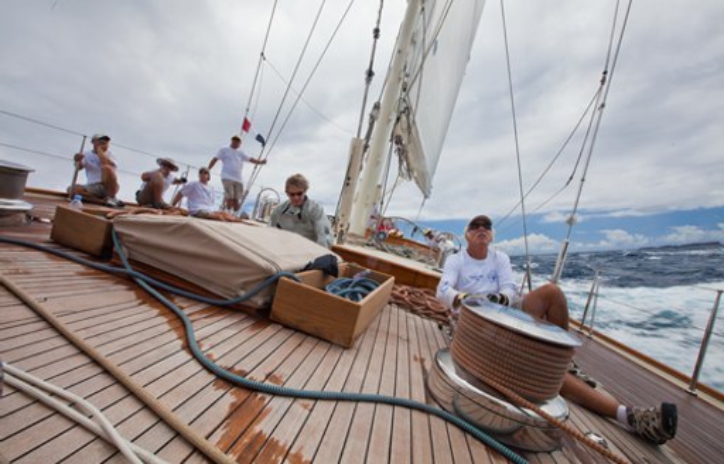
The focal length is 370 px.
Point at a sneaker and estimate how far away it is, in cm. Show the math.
Position in the image: (654, 422)
Edge pixels: (628, 419), (675, 425)
Apparent size = sqrt((675 - 628)**2 + (425 - 419)**2) = 47 px
True size ~ 21.7 cm
Depth = focal length * true size / apparent size = 370 * 21.7 / 47 = 170.8 cm
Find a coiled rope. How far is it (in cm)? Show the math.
Position in the image: (509, 357)
Edge pixels: (456, 334), (562, 379)
Apparent size = sqrt((562 - 456)**2 + (379 - 334)**2) = 115 px
True size ~ 45.8 cm
Depth = focal length * true size / apparent size = 370 * 45.8 / 115 = 147.4 cm
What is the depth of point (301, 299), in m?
1.826
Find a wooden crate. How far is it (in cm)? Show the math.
Position in the image: (328, 306)
Edge pixels: (272, 306), (386, 303)
Apparent size = sqrt((386 - 272)**2 + (306 - 303)**2) = 114 px
True size ~ 57.1 cm
Depth = focal length * true size / apparent size = 370 * 57.1 / 114 = 185.3 cm
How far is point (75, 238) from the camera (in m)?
2.202
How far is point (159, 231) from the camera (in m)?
1.988
